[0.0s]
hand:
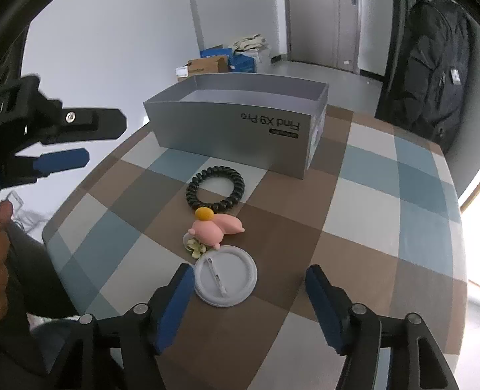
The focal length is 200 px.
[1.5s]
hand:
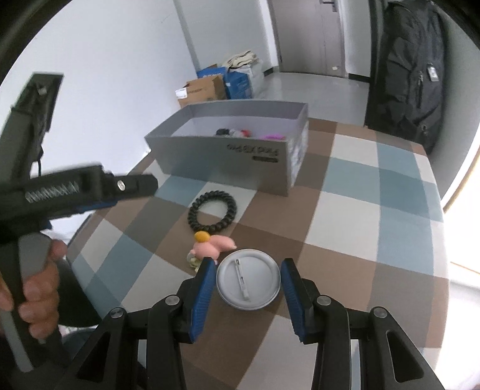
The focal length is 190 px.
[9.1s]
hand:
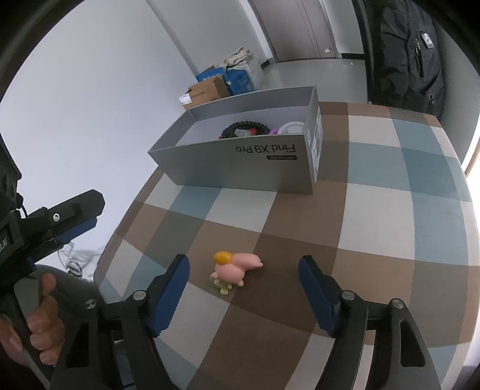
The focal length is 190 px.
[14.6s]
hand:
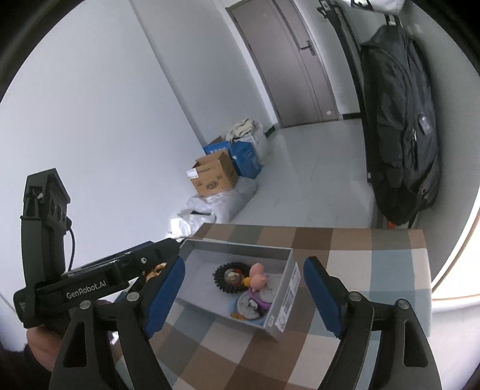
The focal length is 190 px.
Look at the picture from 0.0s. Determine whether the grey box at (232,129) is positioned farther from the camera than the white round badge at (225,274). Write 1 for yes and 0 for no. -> 1
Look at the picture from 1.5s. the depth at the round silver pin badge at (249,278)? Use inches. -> 4.3 inches.
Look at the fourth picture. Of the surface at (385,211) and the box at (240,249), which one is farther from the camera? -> The surface at (385,211).
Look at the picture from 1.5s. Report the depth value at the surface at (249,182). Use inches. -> 7.6 inches.
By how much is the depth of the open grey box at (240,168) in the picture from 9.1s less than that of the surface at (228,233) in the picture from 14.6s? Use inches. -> 8.1 inches.
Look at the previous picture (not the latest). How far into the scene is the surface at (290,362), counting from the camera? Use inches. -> 3.3 inches.
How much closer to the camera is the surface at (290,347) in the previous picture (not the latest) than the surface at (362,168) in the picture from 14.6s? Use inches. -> 36.4 inches.
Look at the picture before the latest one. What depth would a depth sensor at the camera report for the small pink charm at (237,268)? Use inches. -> 4.7 inches.
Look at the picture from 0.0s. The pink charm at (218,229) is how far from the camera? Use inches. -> 5.0 inches.
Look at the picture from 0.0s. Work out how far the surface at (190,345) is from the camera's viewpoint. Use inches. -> 3.6 inches.
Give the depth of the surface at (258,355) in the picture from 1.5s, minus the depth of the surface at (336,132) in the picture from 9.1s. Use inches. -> -3.5 inches.
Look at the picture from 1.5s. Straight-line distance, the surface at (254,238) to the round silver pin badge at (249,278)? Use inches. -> 2.1 inches.
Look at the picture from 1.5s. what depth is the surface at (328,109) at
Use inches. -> 46.7 inches.
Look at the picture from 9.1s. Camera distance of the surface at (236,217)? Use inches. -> 6.6 inches.
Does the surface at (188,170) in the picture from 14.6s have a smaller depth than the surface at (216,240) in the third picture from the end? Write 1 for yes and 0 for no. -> 0
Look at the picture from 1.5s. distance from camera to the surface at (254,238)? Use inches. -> 6.3 inches.
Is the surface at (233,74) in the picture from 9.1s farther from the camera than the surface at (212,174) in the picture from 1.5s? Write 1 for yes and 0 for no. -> 1
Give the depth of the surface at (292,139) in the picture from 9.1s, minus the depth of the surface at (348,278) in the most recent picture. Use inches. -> -3.2 inches.
